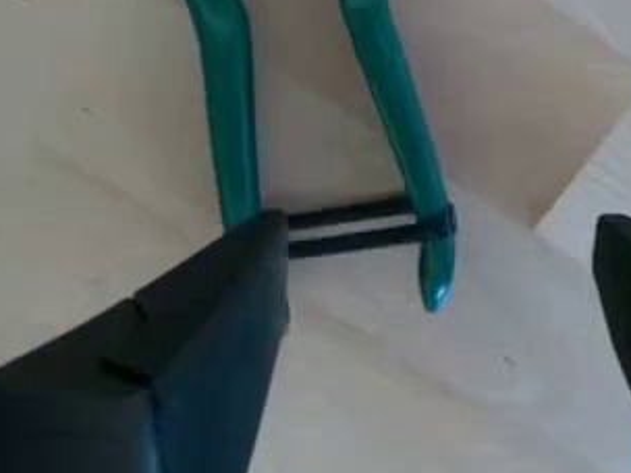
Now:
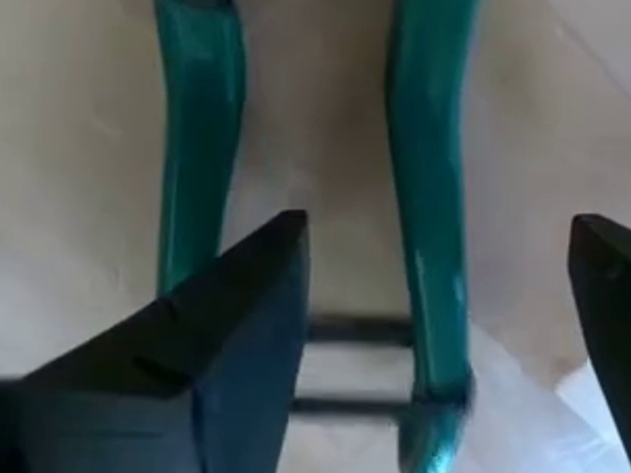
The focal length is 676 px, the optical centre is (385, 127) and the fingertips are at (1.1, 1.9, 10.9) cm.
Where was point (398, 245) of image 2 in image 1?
[381, 128]
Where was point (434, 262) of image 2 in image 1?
[408, 130]
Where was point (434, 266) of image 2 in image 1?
[403, 132]
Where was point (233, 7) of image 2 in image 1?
out of view
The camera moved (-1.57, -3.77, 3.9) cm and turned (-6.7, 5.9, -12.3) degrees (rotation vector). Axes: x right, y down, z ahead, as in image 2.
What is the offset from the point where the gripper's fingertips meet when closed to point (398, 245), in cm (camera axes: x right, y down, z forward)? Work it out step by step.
In image 1: (381, 128)
Lens distortion: small
Corrected for the turn = (381, 128) rotated by (6.7, -5.9, 12.3) degrees = (320, 41)
Parallax in y = 41 − 245 = -204 px
Pixels from centre = 41 − 127 = -86 px
Depth = (focal length × move down − pixels from centre × move ahead) / parallax = (676 × (-3.77) − (-86) × 3.9) / (-204) = (-2548.52 − (-335.4)) / (-204) = -2213.12 / (-204) = 10.8 cm
Right of the camera = (x − centre x) × depth / focal length = (398 − 385) × 10.8 / 676 = 0.2 cm
Down from the camera = (y − centre y) × depth / focal length = (245 − 127) × 10.8 / 676 = 1.9 cm
From the fingertips = (right, down, depth) − fingertips = (0.2, 1.9, 10.8) − (1.1, 1.9, 10.9) = (-0.9, 0.0, -0.1) cm
Would closing now pinch that exact spot? yes
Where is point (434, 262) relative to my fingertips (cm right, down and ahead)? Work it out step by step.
In image 1: (408, 130)
Lens distortion: small
Corrected for the turn = (408, 130) rotated by (6.7, -5.9, 12.3) degrees = (346, 48)
Parallax in y = 48 − 262 = -214 px
Pixels from centre = 48 − 127 = -79 px
Depth = (focal length × move down − pixels from centre × move ahead) / parallax = (676 × (-3.77) − (-79) × 3.9) / (-214) = (-2548.52 − (-308.1)) / (-214) = -2240.42 / (-214) = 10.5 cm
Right of the camera = (x − centre x) × depth / focal length = (434 − 385) × 10.5 / 676 = 0.8 cm
Down from the camera = (y − centre y) × depth / focal length = (262 − 127) × 10.5 / 676 = 2.1 cm
From the fingertips = (right, down, depth) − fingertips = (0.8, 2.1, 10.5) − (1.1, 1.9, 10.9) = (-0.3, 0.2, -0.4) cm
Would closing now pinch that exact spot? yes
